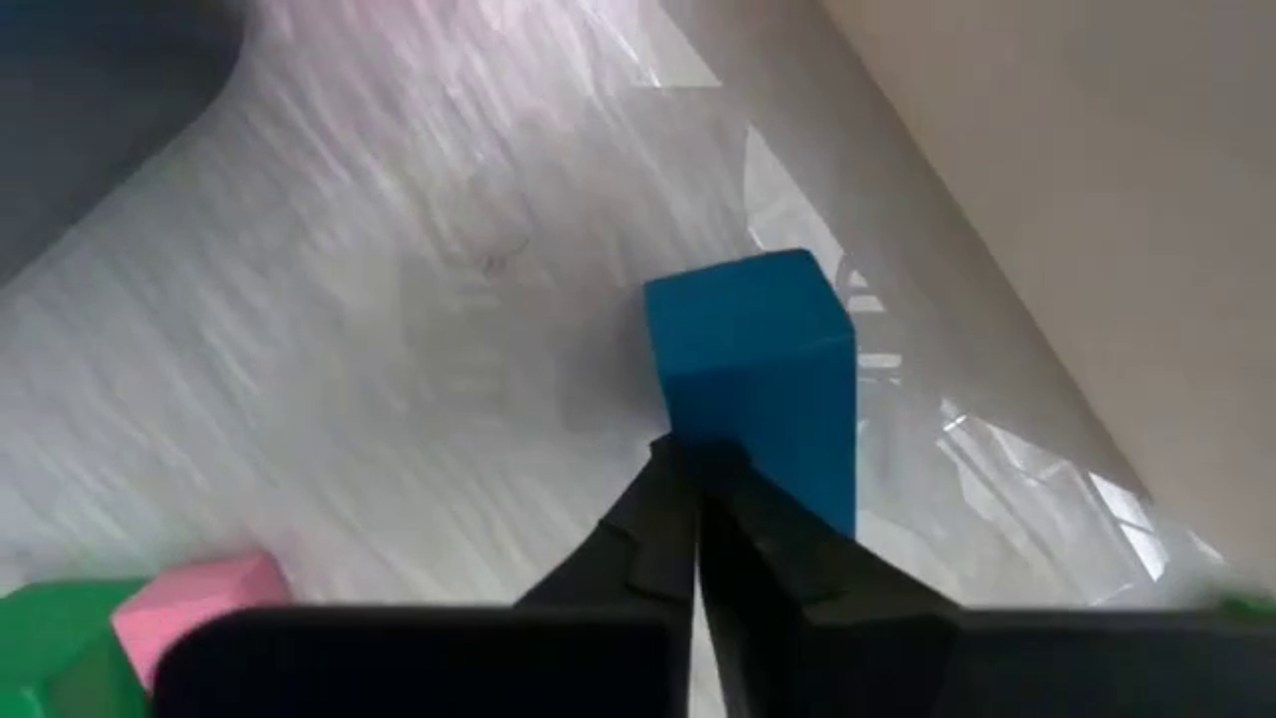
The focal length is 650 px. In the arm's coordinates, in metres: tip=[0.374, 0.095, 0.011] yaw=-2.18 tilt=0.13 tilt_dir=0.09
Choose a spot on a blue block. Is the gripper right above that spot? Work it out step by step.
Blue block: pixel (758, 381)
Spot straight below the gripper: (699, 437)
Gap right in the image ~ 0.009 m
Gap up in the image ~ 0.017 m
Image right, in the arm's axes = (cos(yaw), sin(yaw)) = (cos(-2.18), sin(-2.18)) = (-0.572, -0.820)
Image up, in the arm's axes = (-sin(yaw), cos(yaw)) = (0.820, -0.572)
Move = gap right * image right + gap up * image up = 0.009 * (-0.572, -0.820) + 0.017 * (0.820, -0.572) = (0.009, -0.017) m
New position = tip + move = (0.374, 0.095) + (0.009, -0.017) = (0.383, 0.078) m
Distance to move = sqrt(0.009**2 + (-0.017)**2) = 0.019 m
Lined up (within 0.02 m)? 0.019 < 0.02, so yes
